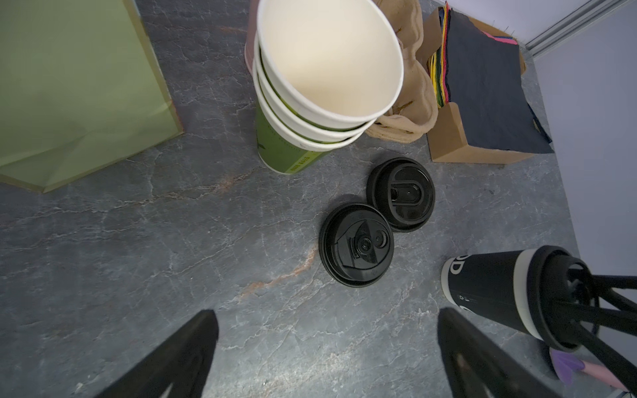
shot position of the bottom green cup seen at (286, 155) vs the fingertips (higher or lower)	higher
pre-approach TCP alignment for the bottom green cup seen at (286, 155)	left 2.7 cm; up 3.3 cm
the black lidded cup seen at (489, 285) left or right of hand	right
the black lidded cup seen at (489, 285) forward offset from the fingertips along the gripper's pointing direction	11.5 cm
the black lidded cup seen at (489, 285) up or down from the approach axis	down
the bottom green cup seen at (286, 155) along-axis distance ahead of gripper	11.7 cm
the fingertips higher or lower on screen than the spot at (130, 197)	lower
